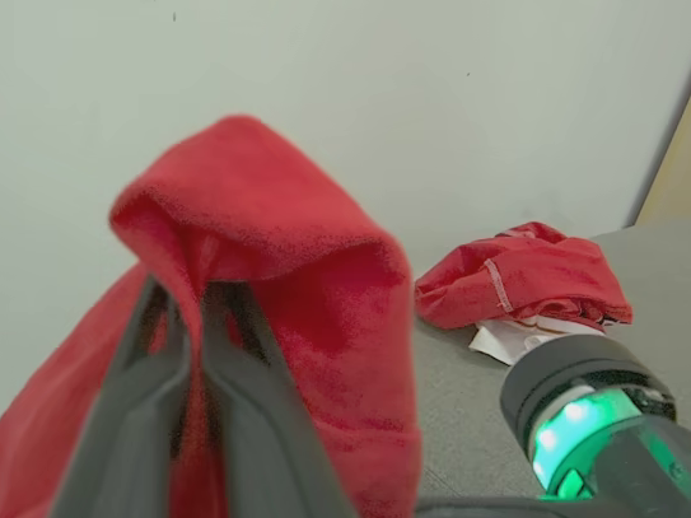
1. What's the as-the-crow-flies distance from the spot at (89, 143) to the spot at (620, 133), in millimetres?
Roughly 1316 millimetres.
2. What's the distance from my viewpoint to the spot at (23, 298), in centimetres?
Roughly 66.5 centimetres.
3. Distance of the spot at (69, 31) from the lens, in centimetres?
Roughly 57.6 centimetres.
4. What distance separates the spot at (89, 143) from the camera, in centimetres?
Roughly 64.5 centimetres.
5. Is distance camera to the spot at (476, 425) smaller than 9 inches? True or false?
False.
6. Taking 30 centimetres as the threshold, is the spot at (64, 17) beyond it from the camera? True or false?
True.
